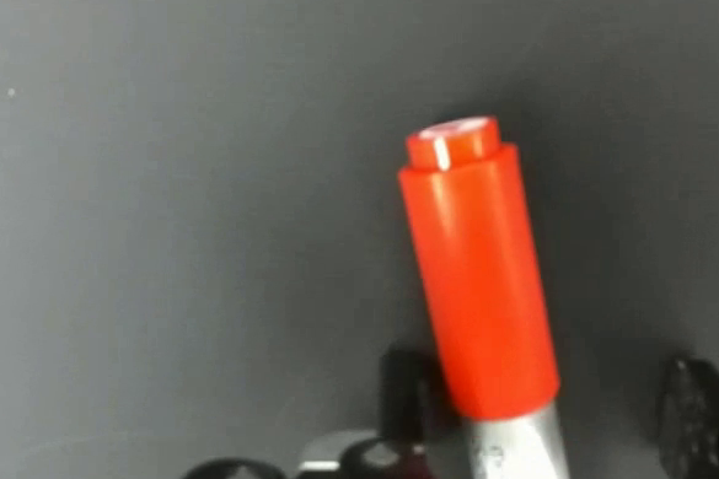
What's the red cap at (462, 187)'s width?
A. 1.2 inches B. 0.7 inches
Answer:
B
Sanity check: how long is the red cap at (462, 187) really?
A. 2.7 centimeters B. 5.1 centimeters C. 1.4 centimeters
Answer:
B
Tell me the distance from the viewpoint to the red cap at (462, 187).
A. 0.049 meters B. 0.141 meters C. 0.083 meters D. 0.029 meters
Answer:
B
